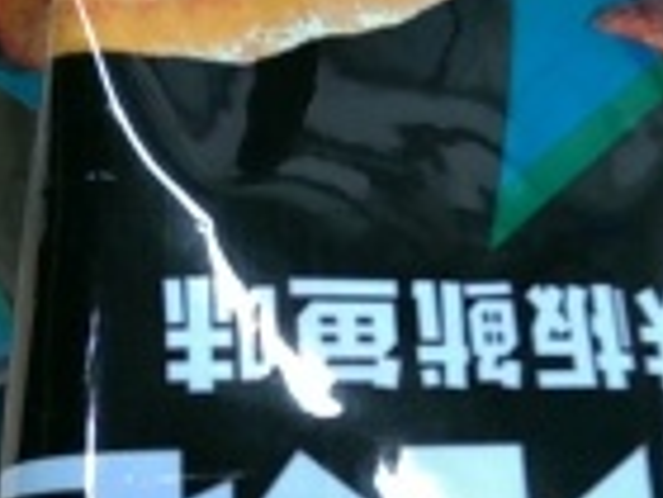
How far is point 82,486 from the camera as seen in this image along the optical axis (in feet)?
0.205

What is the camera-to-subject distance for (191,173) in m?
0.069

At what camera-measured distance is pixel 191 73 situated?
70 mm

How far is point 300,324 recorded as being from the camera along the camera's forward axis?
6.7cm

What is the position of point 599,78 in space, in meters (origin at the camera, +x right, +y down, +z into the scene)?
(0.019, -0.012, 0.078)

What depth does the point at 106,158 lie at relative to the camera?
0.068m

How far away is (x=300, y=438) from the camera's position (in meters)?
0.065

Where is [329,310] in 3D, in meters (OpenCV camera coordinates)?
(0.000, 0.004, 0.068)

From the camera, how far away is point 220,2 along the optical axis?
0.072 meters

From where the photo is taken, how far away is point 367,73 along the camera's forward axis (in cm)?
7.3

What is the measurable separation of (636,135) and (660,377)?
0.017 metres

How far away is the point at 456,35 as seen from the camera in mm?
75

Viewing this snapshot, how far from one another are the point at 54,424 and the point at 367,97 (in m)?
0.030

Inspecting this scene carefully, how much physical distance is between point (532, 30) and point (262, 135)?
2.1 cm

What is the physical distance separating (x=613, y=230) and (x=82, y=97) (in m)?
0.038

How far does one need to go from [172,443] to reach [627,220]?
1.40 inches

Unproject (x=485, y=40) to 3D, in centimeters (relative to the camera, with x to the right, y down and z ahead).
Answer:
(1.1, -1.4, 7.6)

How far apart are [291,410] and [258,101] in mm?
21
